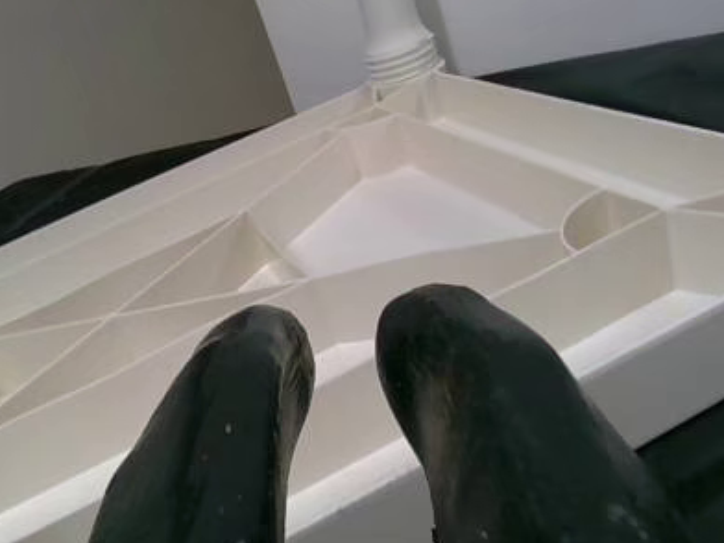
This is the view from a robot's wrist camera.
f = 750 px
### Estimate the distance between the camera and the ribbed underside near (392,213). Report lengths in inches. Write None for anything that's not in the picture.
About 15.1 inches

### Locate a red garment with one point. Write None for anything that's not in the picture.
None

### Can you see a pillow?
Nope

